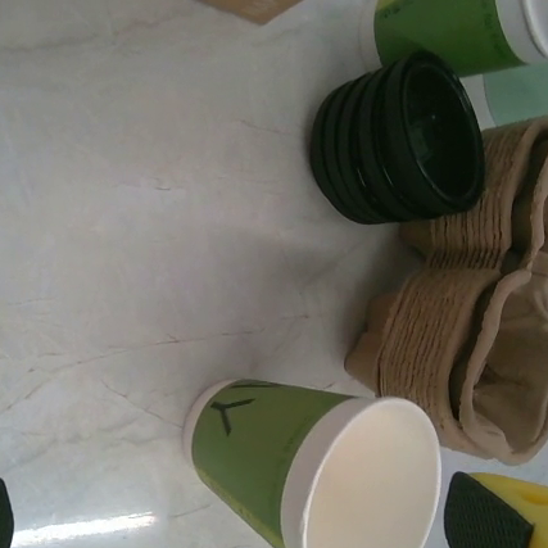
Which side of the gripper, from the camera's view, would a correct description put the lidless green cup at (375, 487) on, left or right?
Right.
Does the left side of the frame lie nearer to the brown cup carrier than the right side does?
No.
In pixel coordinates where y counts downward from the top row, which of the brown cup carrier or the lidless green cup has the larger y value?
The lidless green cup.
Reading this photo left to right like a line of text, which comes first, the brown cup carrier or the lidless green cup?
The lidless green cup.
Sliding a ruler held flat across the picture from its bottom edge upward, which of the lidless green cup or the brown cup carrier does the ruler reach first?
The lidless green cup.
